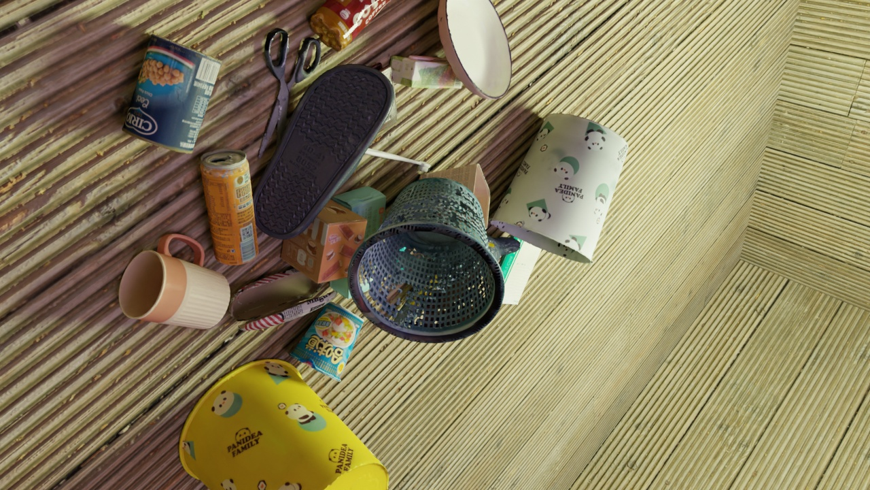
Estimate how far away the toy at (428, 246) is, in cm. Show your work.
Edges: (395, 319), (521, 242)
Physical size ≈ 29.7 cm
Size in the image = √((521 − 395)² + (319 − 242)²) = 148 px
Focal length ≈ 620 px
Depth = focal length × physical size ÷ size in the image = 620 × 29.7 ÷ 148 = 124.4 cm
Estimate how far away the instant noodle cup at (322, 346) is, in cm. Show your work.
Edges: (346, 308), (314, 368)
Physical size ≈ 11.4 cm
Size in the image = √((346 − 314)² + (368 − 308)²) = 68 px
Depth = focal length × physical size ÷ size in the image = 620 × 11.4 ÷ 68 = 103.9 cm
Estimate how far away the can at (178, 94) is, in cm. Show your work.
Edges: (186, 47), (154, 144)
Physical size ≈ 11.2 cm
Size in the image = √((186 − 154)² + (144 − 47)²) = 102 px
Depth = focal length × physical size ÷ size in the image = 620 × 11.2 ÷ 102 = 68.1 cm
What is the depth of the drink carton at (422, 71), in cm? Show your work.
Edges: (391, 78), (460, 81)
Physical size ≈ 10.9 cm
Size in the image = √((460 − 391)² + (81 − 78)²) = 69 px
Depth = focal length × physical size ÷ size in the image = 620 × 10.9 ÷ 69 = 97.9 cm
